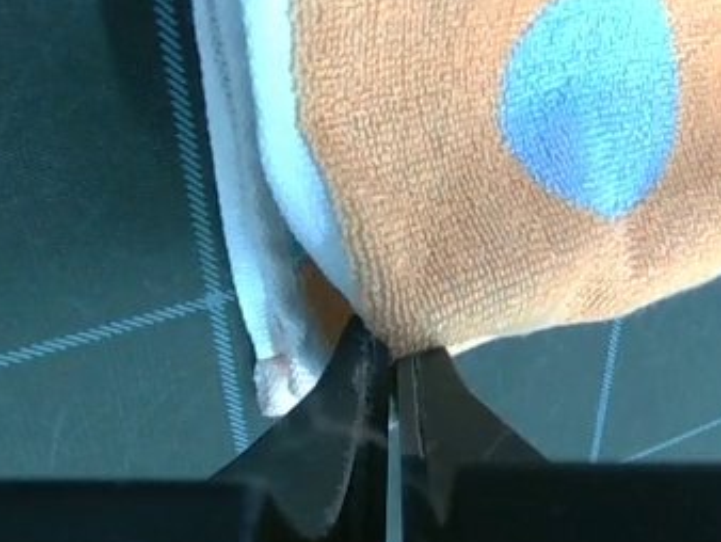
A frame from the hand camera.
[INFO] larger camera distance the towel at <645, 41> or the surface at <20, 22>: towel at <645, 41>
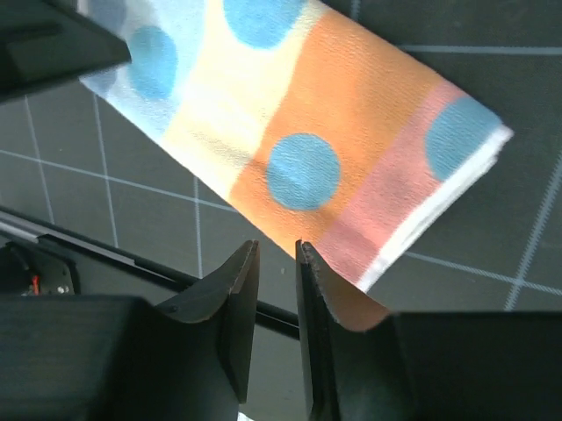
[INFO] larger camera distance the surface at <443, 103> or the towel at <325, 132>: towel at <325, 132>
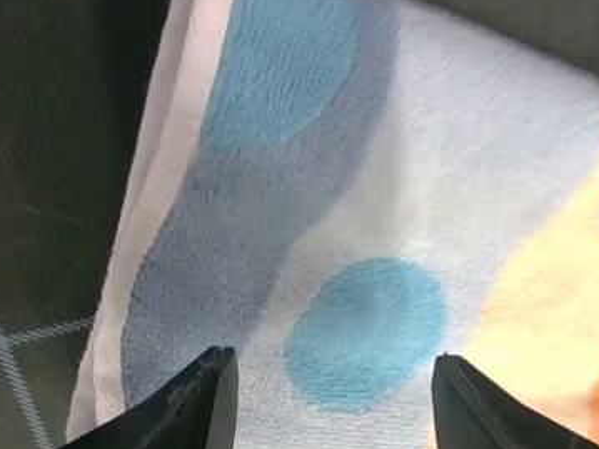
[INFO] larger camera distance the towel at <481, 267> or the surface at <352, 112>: towel at <481, 267>
